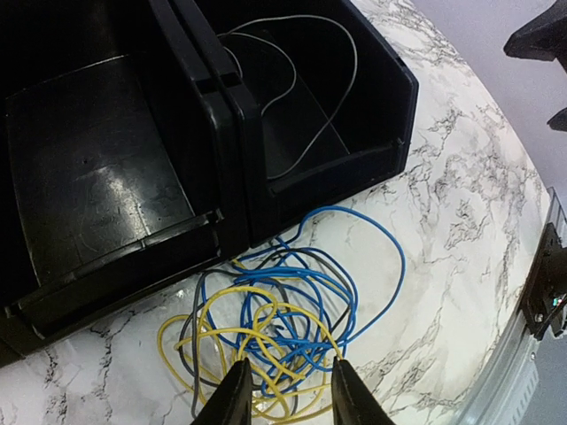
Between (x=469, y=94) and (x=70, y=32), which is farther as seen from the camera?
(x=469, y=94)

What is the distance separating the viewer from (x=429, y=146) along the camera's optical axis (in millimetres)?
264

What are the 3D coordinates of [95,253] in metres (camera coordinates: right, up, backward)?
(-0.102, -0.018, -0.134)

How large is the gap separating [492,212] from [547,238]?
16.2 centimetres

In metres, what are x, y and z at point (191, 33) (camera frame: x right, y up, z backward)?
(-0.041, 0.078, -0.105)

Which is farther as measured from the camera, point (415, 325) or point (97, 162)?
point (415, 325)

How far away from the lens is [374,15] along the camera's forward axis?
1.055 ft

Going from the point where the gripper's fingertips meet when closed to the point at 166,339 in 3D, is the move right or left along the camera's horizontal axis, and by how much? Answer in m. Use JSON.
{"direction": "left", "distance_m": 0.064}

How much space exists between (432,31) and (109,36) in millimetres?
464

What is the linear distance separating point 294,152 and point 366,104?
0.192 feet

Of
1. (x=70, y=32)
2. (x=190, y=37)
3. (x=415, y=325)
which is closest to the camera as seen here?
(x=190, y=37)

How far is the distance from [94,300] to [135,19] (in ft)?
0.50

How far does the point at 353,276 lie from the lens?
0.19 m

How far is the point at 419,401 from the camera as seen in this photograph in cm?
17.7

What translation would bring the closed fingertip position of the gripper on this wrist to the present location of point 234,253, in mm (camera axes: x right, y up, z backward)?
(-26, 37, -39)

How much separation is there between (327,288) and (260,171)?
94 mm

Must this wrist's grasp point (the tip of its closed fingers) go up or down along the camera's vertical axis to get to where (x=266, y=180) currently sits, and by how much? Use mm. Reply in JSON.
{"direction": "up", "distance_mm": 69}

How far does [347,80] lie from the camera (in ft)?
0.61

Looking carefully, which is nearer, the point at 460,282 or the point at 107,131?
the point at 107,131

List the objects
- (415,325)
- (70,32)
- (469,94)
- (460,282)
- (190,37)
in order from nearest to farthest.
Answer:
1. (190,37)
2. (70,32)
3. (415,325)
4. (460,282)
5. (469,94)

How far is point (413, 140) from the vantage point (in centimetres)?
25.6

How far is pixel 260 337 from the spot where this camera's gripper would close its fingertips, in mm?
56

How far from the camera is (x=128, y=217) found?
14.6 centimetres

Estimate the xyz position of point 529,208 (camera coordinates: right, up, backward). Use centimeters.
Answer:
(33.7, 1.4, -32.6)

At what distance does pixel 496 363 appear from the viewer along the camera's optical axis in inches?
8.69

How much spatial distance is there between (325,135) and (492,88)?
0.42m

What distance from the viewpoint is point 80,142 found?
146 mm
